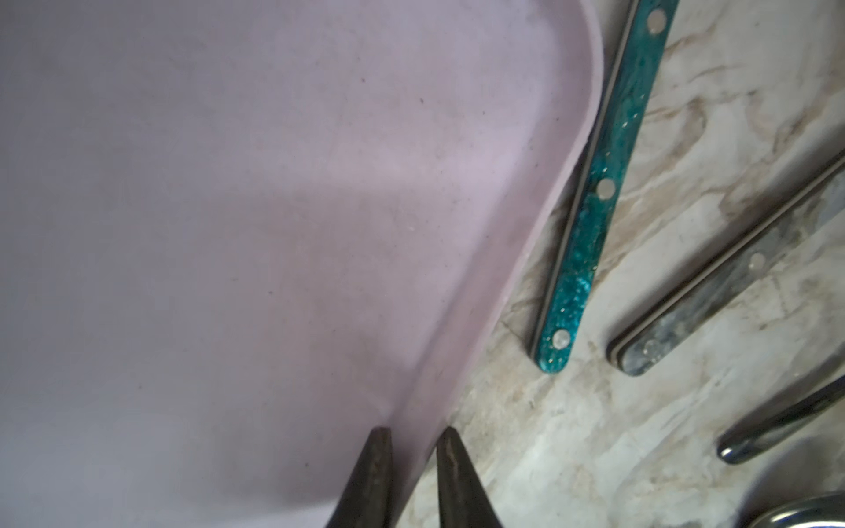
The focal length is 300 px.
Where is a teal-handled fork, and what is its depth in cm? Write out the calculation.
Pixel: (594, 196)
Edge pixels: (579, 176), (620, 189)
Size in pixels = √((620 − 579)² + (189 − 176)²) = 43 px
Physical size ≈ 1.3 cm
Distance from the camera = focal length × physical size ÷ size in pixels = 300 × 1.3 ÷ 43 = 9.1 cm
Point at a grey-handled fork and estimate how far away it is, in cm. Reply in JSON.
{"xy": [714, 292], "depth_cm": 10.0}
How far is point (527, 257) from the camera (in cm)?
8.5
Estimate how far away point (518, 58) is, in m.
0.08
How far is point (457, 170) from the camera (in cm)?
8.8
